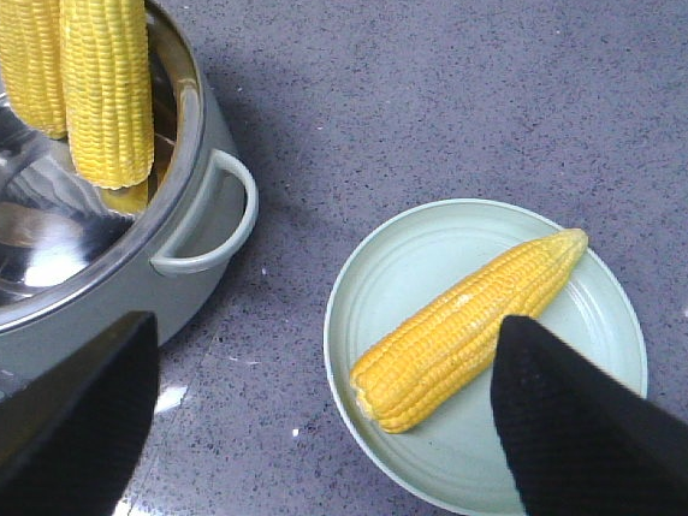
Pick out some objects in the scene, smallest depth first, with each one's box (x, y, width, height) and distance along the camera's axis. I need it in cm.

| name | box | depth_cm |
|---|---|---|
| yellow corn cob | [350, 229, 237, 204] | 34.0 |
| light green plate | [324, 200, 323, 316] | 35.9 |

